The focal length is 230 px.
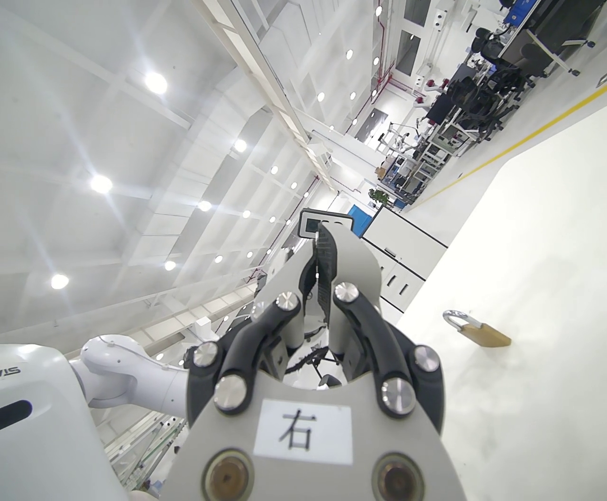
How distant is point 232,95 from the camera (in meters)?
3.509

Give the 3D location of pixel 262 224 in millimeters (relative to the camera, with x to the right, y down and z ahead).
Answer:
(-1463, -469, 6662)

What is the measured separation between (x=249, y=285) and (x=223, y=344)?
8.357m

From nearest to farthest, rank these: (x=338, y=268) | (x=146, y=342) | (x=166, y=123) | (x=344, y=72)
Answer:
(x=338, y=268) → (x=166, y=123) → (x=146, y=342) → (x=344, y=72)

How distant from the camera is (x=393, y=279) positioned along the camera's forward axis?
2.035m

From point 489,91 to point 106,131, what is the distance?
19.654 ft

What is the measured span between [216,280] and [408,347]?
273.46 inches

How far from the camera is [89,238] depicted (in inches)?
125.56

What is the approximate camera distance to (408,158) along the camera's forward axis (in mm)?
5915

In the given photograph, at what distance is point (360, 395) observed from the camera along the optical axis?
0.064 m

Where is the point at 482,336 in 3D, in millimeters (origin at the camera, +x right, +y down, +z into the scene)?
(199, 113, 263)

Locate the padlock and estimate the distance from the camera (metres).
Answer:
[480, 334], 0.261 metres

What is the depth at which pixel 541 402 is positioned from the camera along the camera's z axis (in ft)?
0.580

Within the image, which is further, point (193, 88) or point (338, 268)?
point (193, 88)

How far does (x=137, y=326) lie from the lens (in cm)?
481.5

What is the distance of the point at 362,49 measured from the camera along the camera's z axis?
18.215 feet

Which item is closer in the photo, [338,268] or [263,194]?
[338,268]

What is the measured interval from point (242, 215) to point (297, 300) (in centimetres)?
594.3
